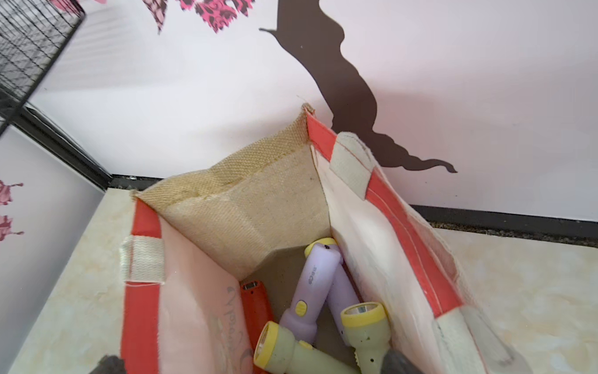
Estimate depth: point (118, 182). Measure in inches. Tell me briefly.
Measured from the camera, point (118, 182) is 25.2 inches away.
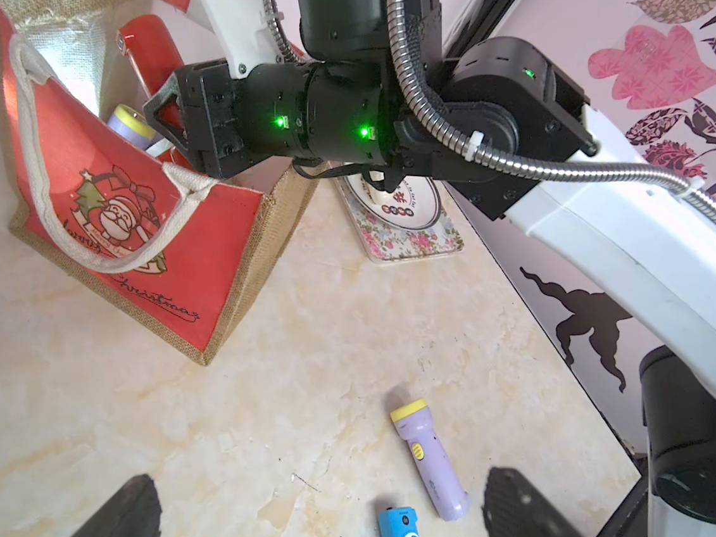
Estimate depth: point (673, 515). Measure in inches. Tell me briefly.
Measured from the camera, point (673, 515) is 13.8 inches away.
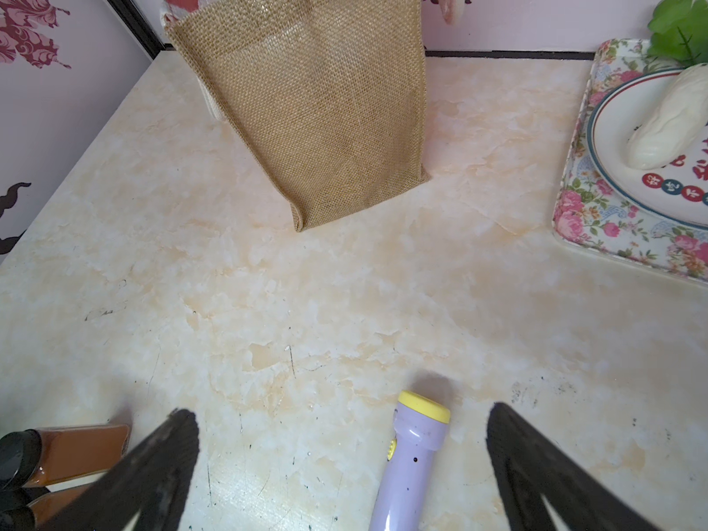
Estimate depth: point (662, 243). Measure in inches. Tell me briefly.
Measured from the camera, point (662, 243) is 12.2 inches away.
